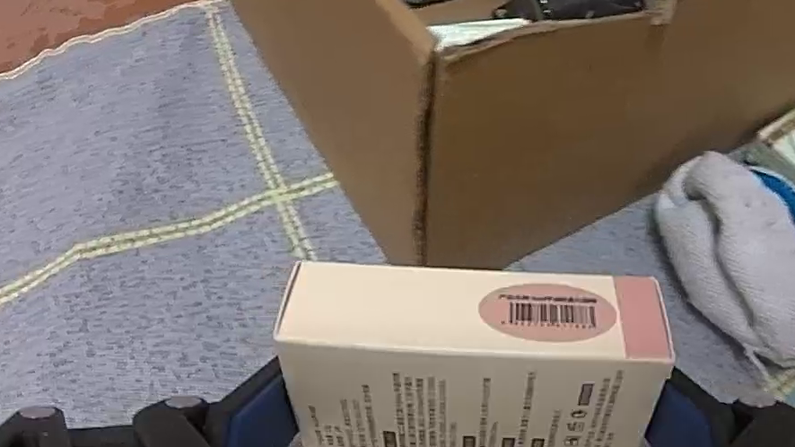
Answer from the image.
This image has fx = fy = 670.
Toward which side of the image, left or right, must the blue checked woven cloth at (31, 234) move to be horizontally centred? Return JSON.
=> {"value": "right"}
To end up at the blue checked woven cloth at (31, 234), does the pink barcode label have to move farther from the camera or closer to it? Return JSON.
=> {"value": "farther"}
Which way in the image, up or down, should the robot move the pink barcode label to put it at the open brown cardboard box at (560, 109)? Return JSON.
=> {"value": "up"}
The pink barcode label stays where it is. Does the blue checked woven cloth at (31, 234) need to be moved left or right to reach it? Return JSON.
=> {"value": "right"}
If the robot picked up the blue checked woven cloth at (31, 234), which horizontal direction would it need to carry it to reach the open brown cardboard box at (560, 109)? Return JSON.
=> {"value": "right"}
